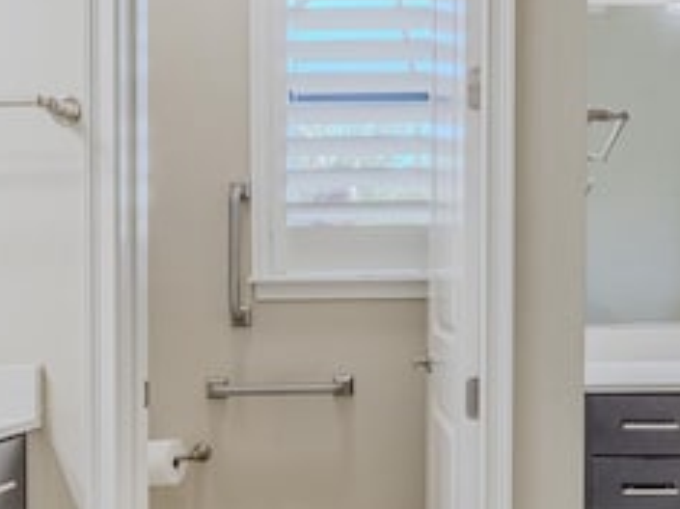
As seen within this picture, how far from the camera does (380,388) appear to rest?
296 cm

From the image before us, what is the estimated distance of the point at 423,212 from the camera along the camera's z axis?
2908mm

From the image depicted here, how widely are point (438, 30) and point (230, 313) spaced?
1156 millimetres

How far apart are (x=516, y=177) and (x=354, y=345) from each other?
1271mm

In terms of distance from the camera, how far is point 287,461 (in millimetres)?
2999

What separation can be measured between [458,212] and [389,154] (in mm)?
926

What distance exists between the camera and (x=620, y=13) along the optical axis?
294 cm

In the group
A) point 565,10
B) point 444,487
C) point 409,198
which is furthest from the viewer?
point 409,198

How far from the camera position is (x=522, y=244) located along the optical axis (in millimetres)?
1811

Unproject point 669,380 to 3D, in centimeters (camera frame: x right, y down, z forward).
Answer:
(87, 33, 239)

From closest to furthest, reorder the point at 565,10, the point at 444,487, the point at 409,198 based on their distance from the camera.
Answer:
the point at 565,10, the point at 444,487, the point at 409,198

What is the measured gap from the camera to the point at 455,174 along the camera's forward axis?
206cm

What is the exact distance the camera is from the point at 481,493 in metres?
1.81

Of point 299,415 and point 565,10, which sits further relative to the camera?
point 299,415

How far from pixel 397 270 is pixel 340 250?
190 mm

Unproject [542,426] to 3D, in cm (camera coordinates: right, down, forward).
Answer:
(40, 34, 181)

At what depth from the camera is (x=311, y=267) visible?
9.75 ft

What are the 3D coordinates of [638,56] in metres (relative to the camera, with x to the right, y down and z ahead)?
(0.95, -0.63, 2.93)

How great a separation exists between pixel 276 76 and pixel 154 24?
41cm

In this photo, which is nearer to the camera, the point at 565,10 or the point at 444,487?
the point at 565,10

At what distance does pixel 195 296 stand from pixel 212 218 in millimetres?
249

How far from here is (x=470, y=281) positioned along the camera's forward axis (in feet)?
6.24

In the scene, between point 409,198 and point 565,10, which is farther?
point 409,198
